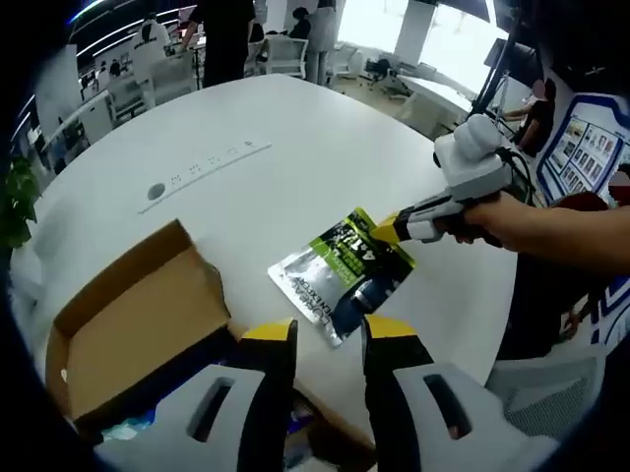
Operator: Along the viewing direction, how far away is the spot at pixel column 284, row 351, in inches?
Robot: roughly 2.9 inches
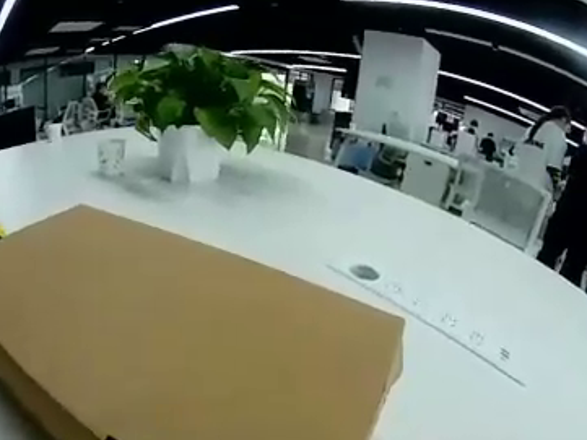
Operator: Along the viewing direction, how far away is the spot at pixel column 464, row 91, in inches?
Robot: roughly 232.5 inches
